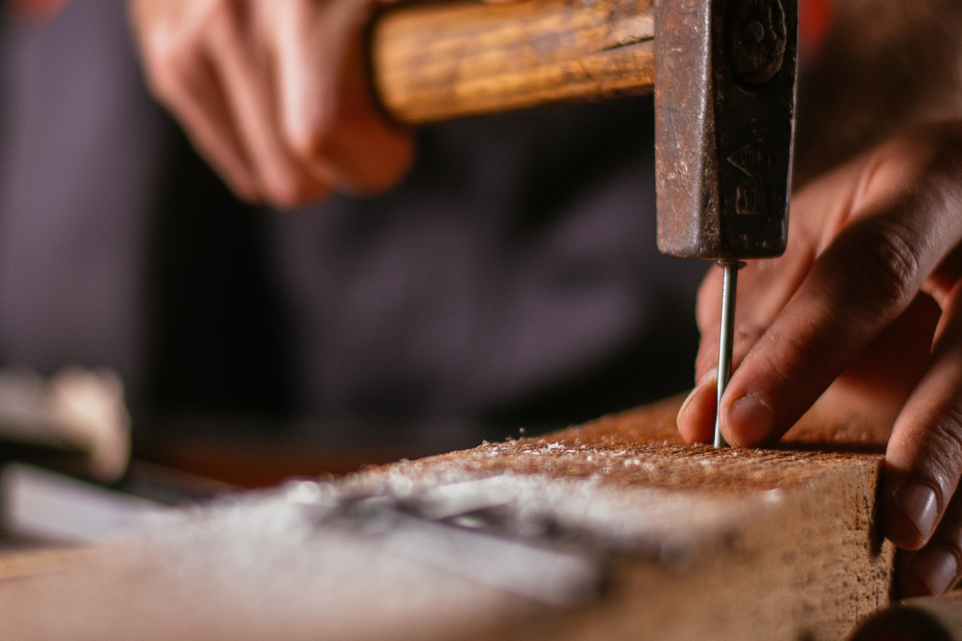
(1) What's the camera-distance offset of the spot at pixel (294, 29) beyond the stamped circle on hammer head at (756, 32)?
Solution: 6.7 in
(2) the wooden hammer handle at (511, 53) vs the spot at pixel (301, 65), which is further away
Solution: The spot at pixel (301, 65)
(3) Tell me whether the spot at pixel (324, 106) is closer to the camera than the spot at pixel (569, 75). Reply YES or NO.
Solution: NO
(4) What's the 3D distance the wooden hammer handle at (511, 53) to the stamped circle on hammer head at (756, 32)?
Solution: 3.7 in
